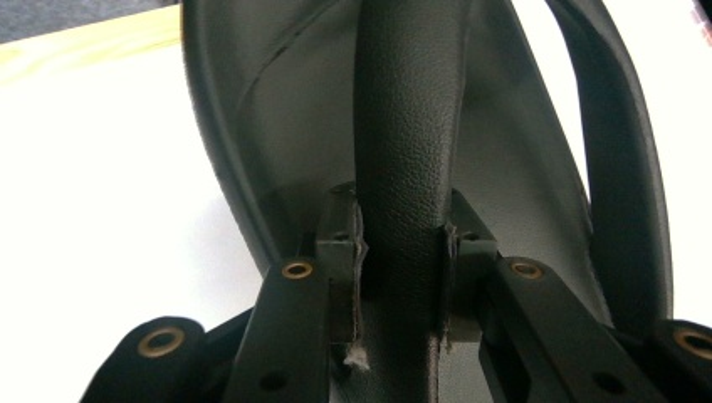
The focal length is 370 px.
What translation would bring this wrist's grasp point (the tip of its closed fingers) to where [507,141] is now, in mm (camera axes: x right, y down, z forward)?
(76, -41, 91)

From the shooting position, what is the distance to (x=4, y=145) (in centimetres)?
29.8

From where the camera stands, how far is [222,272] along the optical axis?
307 millimetres

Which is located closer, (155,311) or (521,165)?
(521,165)

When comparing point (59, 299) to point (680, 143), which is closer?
point (59, 299)

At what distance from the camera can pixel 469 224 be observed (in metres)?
0.09

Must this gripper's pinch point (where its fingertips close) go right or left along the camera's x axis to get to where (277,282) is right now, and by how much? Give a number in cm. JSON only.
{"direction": "left", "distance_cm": 2.5}

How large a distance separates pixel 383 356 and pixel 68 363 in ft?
1.02

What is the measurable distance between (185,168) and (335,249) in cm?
28.2

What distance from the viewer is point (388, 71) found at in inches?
3.14

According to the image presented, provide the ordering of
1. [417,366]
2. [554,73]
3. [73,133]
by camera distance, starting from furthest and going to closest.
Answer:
1. [554,73]
2. [73,133]
3. [417,366]

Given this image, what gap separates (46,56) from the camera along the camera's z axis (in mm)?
321

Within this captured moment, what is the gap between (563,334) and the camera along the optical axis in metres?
0.06

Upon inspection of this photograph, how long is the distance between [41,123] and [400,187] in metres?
0.36

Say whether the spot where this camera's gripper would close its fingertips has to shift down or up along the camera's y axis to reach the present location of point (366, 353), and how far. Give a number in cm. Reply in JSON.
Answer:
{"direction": "down", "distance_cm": 3.0}

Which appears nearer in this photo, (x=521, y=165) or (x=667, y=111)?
(x=521, y=165)

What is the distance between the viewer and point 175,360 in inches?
2.17

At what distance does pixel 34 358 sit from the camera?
10.94 inches

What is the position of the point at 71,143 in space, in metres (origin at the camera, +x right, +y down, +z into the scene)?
(-0.241, -0.049, 0.306)

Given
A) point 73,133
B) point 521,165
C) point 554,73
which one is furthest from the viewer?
point 554,73

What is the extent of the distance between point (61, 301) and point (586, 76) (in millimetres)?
391

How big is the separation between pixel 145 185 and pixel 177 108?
0.07 meters

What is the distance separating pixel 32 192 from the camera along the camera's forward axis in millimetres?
296

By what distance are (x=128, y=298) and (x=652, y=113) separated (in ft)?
1.80

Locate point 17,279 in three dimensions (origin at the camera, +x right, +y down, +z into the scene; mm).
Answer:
(-266, 61, 285)

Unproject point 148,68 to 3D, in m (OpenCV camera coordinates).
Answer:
(-0.186, -0.120, 0.325)

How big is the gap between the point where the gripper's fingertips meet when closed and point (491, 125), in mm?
124
